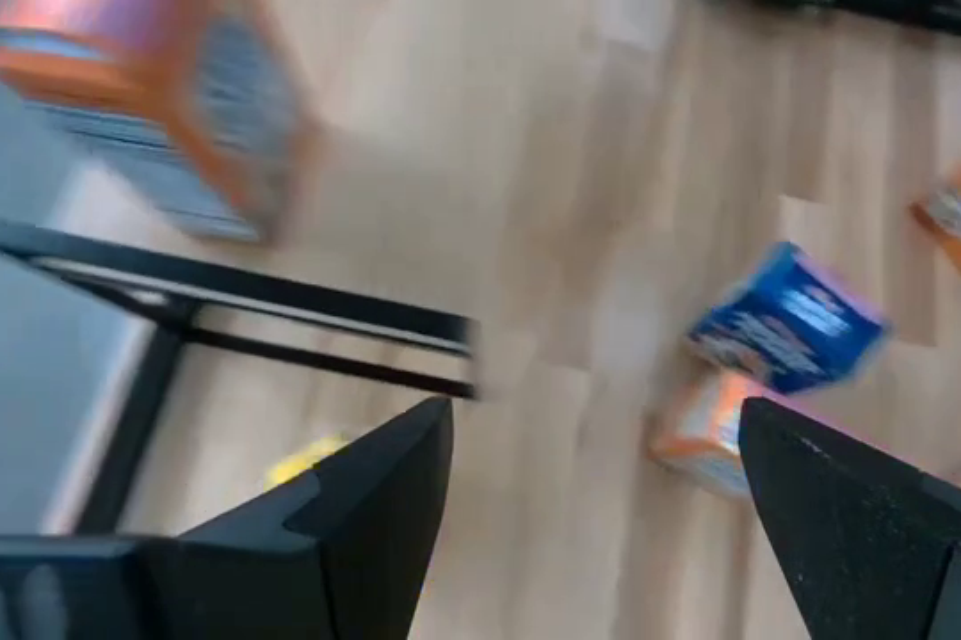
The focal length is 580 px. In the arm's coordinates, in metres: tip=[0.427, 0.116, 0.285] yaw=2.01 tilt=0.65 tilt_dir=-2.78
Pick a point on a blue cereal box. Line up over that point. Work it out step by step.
Blue cereal box: at (791, 331)
Going straight down, the gripper lands at: (545, 483)
Gap right in the image ≈ 0.130 m
Gap up in the image ≈ 0.075 m
Image right, in the arm's axes = (cos(yaw), sin(yaw)) = (cos(2.01), sin(2.01)) = (-0.425, 0.905)
Image up, in the arm's axes = (-sin(yaw), cos(yaw)) = (-0.905, -0.425)
Move = gap right · image right + gap up · image up = 0.130 · (-0.425, 0.905) + 0.075 · (-0.905, -0.425) = (-0.123, 0.086) m
Goal = tip + move = (0.427, 0.116) + (-0.123, 0.086) = (0.304, 0.202) m
Distance to move = √((-0.123)² + 0.086²) = 0.150 m
Lined up already (within 0.02 m)? 0.150 ≥ 0.02, so no
